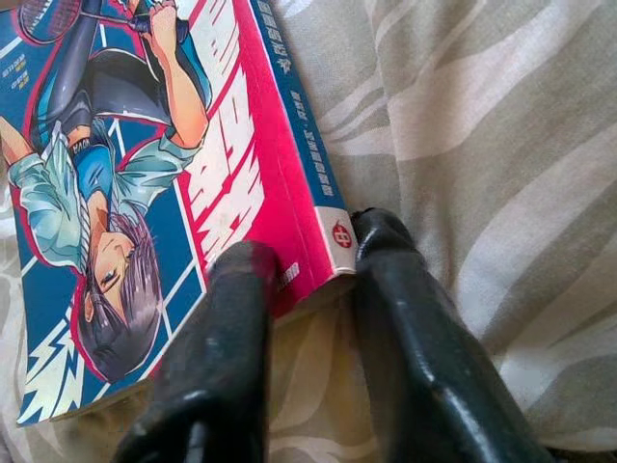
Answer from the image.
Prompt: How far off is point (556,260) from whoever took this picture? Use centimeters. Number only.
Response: 6.9

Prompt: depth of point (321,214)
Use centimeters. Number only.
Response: 8.2

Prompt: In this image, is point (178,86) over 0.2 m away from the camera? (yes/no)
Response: No.

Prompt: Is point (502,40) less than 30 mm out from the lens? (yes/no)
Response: No.

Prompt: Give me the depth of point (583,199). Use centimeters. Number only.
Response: 6.6

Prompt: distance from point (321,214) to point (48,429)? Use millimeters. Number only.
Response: 143

